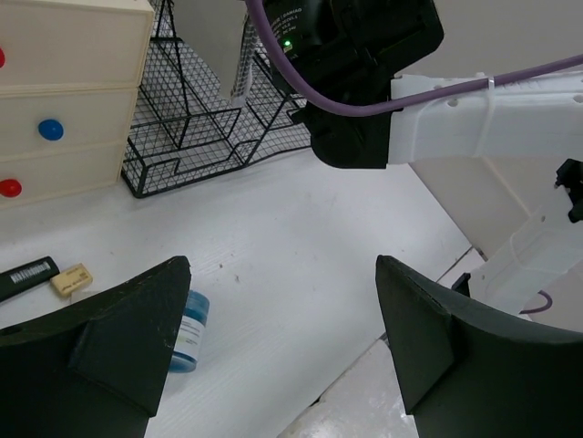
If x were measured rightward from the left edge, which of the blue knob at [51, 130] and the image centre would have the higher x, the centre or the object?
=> the centre
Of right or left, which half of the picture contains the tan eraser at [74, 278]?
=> left
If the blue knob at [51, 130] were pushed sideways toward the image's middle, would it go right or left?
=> right
